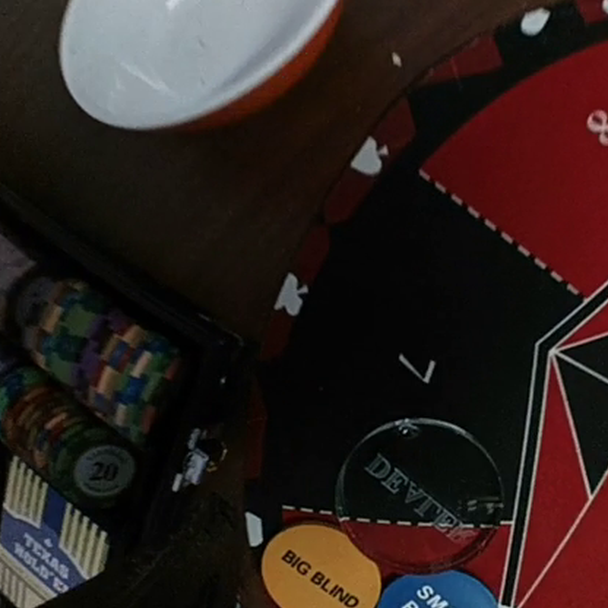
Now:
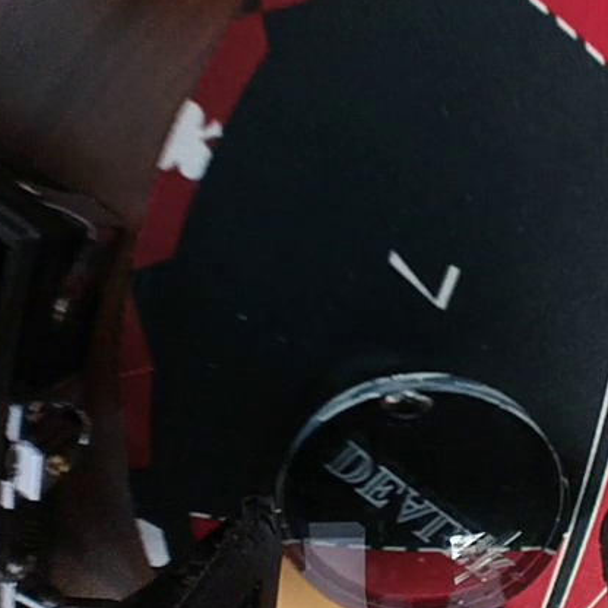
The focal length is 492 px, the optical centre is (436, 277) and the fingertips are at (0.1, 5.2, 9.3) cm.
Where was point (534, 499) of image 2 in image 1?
[484, 490]
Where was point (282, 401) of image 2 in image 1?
[341, 434]
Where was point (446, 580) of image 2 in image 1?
[435, 546]
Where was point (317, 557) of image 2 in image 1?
[359, 528]
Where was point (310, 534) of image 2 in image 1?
[356, 512]
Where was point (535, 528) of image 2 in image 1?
[488, 505]
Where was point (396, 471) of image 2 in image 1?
[403, 471]
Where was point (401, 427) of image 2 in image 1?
[405, 444]
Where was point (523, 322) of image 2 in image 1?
[473, 389]
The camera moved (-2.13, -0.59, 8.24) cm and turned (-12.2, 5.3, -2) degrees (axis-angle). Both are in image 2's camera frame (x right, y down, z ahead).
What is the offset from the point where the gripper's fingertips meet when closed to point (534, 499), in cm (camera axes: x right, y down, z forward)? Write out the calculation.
Same point in image 1: (484, 490)
Lens distortion: significant, but it mostly cancels in the depth
Corrected for the turn = (484, 490) rotated by (12.2, -5.3, 2) degrees = (431, 375)
Disparity in y = 375 - 499 = -124 px
Pixels from centre = 375 - 277 = 98 px
Depth = (focal length × move down - pixels from centre × move ahead) / disparity = (492 × (-0.59) - 98 × 8.24) / (-124) = (-290.28 - 807.52) / (-124) = -1097.8 / (-124) = 8.9 cm
Right of the camera ≈ 1.9 cm
Down from the camera ≈ 4.4 cm
From the fingertips = (right, down, depth) - fingertips = (1.9, 4.4, 8.9) - (0.1, 5.2, 9.3) = (1.8, -0.8, -0.4) cm
Between the fingers? yes
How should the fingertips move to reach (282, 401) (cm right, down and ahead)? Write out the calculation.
Same point in image 1: (341, 434)
Lens distortion: too large to triangulate
Estimated depth ≈ 9.3 cm
Right of the camera ≈ -3.1 cm
Down from the camera ≈ 2.5 cm
From the fingertips = (right, down, depth) - fingertips = (-3.1, 2.5, 9.3) - (0.1, 5.2, 9.3) = (-3.2, -2.7, 0.0) cm
Between the fingers? no
